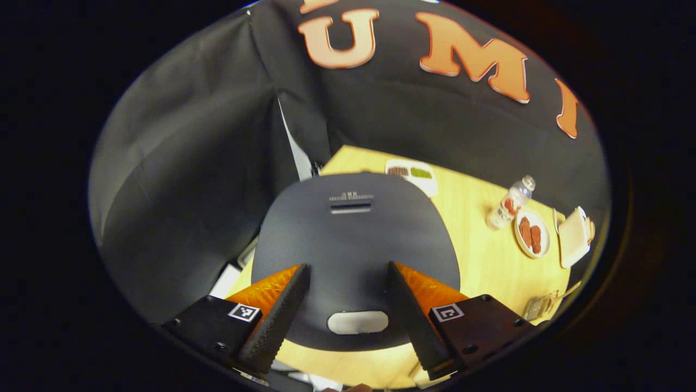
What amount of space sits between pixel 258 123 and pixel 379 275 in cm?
78.3

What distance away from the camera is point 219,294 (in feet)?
1.825

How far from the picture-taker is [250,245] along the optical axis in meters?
0.944

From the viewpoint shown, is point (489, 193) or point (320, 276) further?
point (489, 193)

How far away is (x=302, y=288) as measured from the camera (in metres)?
0.127

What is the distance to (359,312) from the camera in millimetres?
128

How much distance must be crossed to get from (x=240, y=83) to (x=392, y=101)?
2.018 feet

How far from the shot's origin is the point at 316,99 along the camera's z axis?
640 millimetres

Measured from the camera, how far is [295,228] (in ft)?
0.630

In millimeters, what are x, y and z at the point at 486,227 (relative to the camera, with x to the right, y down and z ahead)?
(383, 96, 359)

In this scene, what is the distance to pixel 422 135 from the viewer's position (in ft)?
1.735

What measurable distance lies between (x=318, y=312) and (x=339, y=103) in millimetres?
710

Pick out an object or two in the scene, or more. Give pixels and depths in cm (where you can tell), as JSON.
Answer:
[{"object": "pale button", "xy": [358, 322]}, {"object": "tabletop", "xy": [478, 261], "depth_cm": 29.5}, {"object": "closed rice cooker", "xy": [356, 245], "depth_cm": 17.6}]

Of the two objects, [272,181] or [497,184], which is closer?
[497,184]

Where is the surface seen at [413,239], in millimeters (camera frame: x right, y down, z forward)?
(72, 53, 176)

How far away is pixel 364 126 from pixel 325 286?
631 millimetres

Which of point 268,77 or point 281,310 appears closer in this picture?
point 281,310

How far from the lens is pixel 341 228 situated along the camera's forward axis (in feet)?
0.625
